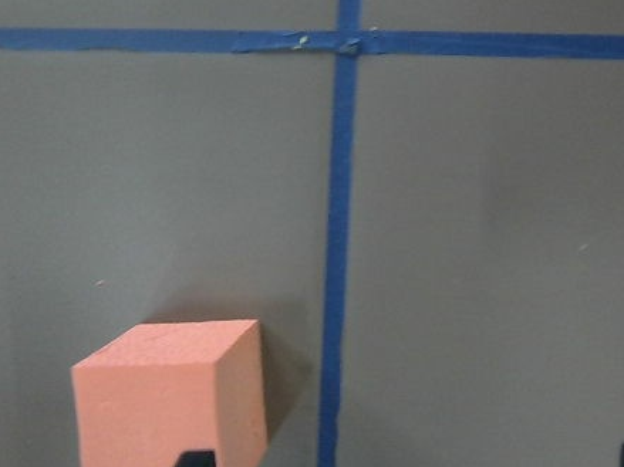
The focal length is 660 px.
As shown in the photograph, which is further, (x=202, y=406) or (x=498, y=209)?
(x=498, y=209)

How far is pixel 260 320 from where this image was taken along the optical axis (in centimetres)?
30.6

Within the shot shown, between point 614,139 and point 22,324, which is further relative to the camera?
point 22,324

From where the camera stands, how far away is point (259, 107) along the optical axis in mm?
291

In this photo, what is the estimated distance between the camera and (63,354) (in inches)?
12.82

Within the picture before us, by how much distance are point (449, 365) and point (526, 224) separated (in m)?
0.072

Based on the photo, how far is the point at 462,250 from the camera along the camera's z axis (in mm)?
285

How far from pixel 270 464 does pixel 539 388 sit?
0.130 m

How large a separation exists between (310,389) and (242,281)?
2.33 inches

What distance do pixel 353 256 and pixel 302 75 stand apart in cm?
8.2

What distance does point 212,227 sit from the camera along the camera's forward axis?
303mm

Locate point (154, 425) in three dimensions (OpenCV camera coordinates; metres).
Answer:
(-0.059, 0.072, 0.254)

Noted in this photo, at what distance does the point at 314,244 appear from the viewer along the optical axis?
11.67 inches

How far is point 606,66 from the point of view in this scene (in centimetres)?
26.4

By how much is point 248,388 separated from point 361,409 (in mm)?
55

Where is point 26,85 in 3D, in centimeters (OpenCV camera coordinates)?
(-12.9, -6.7, 30.8)

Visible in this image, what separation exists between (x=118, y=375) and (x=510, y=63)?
19.9cm

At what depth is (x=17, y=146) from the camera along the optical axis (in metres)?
0.313

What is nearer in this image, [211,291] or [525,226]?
[525,226]

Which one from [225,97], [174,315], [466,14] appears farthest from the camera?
[174,315]

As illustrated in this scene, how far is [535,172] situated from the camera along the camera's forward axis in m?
0.275

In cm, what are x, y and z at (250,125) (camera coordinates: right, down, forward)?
(-2.7, -4.8, 29.3)

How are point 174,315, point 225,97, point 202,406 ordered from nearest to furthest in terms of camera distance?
1. point 202,406
2. point 225,97
3. point 174,315
